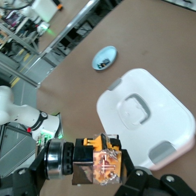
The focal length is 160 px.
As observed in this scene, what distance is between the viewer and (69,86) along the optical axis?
115.4cm

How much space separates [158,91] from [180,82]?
0.678ft

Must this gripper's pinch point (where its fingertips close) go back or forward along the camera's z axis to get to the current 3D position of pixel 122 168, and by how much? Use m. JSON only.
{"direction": "back", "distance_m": 0.027}

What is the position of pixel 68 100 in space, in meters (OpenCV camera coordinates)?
(-0.197, 0.018, 1.065)

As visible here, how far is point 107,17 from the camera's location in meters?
1.316

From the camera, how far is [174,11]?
0.848m

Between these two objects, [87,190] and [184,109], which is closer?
[184,109]

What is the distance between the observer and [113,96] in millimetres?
593

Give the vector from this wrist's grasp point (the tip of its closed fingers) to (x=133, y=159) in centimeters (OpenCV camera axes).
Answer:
(11.0, 10.7, 26.6)

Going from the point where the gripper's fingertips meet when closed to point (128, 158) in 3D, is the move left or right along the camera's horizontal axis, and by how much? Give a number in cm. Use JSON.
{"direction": "right", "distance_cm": 3.8}

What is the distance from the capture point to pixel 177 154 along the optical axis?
465mm

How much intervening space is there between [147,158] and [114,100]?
237 millimetres

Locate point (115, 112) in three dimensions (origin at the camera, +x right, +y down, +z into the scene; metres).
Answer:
(0.061, 0.050, 0.547)

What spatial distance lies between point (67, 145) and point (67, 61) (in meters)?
1.315

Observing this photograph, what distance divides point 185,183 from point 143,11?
1142 mm

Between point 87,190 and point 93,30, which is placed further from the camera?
point 93,30

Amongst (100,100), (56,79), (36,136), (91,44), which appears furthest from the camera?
(56,79)

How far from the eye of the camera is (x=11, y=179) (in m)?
0.105

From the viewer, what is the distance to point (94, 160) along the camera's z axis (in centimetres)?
13.1

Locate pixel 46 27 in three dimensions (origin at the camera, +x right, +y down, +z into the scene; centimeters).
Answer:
(-79.9, -110.5, 244.8)

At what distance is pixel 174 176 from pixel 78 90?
0.969 meters

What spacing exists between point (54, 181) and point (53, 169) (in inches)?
30.40

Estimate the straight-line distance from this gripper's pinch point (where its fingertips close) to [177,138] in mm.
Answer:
308

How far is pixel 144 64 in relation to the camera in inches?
31.25

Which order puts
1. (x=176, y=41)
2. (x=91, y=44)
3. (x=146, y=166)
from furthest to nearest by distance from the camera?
(x=91, y=44)
(x=176, y=41)
(x=146, y=166)

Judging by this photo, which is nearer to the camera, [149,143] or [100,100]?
[149,143]

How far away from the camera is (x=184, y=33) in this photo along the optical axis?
0.732 meters
